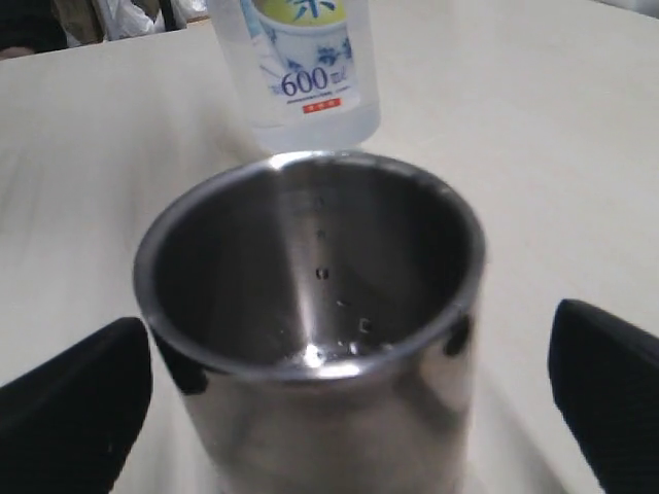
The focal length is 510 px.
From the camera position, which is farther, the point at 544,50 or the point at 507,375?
the point at 544,50

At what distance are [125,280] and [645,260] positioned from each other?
222 mm

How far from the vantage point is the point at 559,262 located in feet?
0.70

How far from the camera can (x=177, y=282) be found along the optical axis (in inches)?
4.64

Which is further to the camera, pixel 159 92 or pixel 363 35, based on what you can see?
pixel 159 92

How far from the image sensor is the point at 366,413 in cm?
9.1

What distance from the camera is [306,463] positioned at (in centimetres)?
9.8

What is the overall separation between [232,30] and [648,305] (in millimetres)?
191

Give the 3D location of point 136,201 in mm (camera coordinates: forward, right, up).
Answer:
(279, -105, 14)

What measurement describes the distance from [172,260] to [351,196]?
0.160 feet

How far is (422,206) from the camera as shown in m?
0.12

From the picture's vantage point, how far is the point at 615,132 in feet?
0.97

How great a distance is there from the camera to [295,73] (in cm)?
20.7

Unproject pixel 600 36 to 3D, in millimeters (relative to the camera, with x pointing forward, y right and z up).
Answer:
(425, 226, 157)

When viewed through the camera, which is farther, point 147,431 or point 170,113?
point 170,113

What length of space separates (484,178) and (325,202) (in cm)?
15.6

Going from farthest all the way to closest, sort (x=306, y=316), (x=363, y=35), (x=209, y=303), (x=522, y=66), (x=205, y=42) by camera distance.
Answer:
(x=205, y=42)
(x=522, y=66)
(x=363, y=35)
(x=306, y=316)
(x=209, y=303)

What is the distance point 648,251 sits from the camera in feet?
0.71

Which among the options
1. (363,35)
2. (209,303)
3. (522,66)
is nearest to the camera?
(209,303)

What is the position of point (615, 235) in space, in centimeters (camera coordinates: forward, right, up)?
(22.6, 12.6, -0.4)

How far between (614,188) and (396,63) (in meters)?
0.21

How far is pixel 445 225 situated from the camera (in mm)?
117

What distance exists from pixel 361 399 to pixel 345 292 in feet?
0.22
